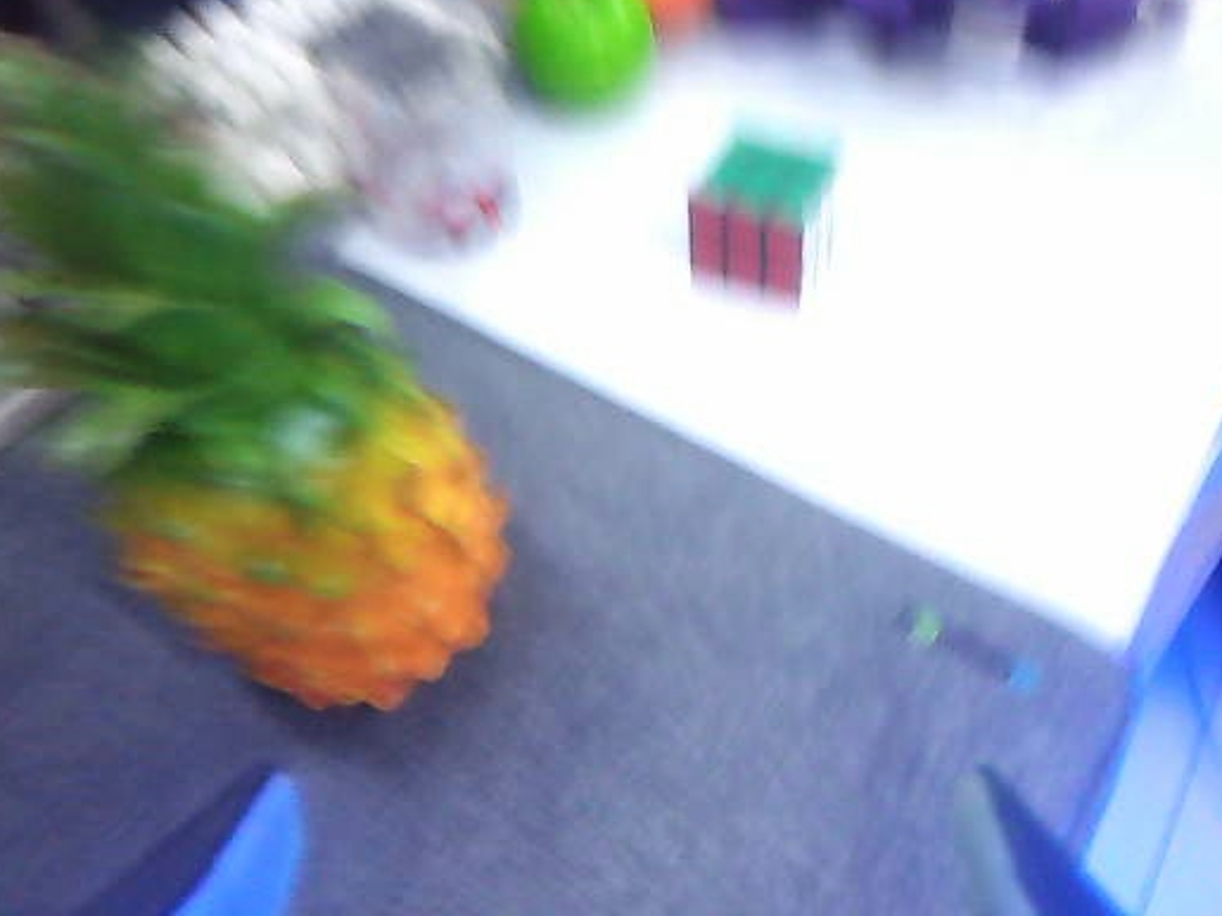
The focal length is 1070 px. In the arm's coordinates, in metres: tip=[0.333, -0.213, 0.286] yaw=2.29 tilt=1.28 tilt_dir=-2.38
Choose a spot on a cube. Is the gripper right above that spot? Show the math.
Cube: pixel (760, 214)
Where the gripper would land: below the picture
Error right in the picture ≈ -0.004 m
Error up in the picture ≈ 0.331 m
Picture right, in the arm's axes = (cos(yaw), sin(yaw)) = (cos(2.29), sin(2.29)) = (-0.659, 0.752)
Picture up, in the arm's axes = (-sin(yaw), cos(yaw)) = (-0.752, -0.659)
Move = error right · picture right + error up · picture up = -0.004 · (-0.659, 0.752) + 0.331 · (-0.752, -0.659) = (-0.246, -0.221) m
Target = tip + move = (0.333, -0.213) + (-0.246, -0.221) = (0.087, -0.434) m
Length of the move = √((-0.246)² + (-0.221)²) = 0.331 m
Lined up (within 0.02 m)? 0.331 ≥ 0.02, so no
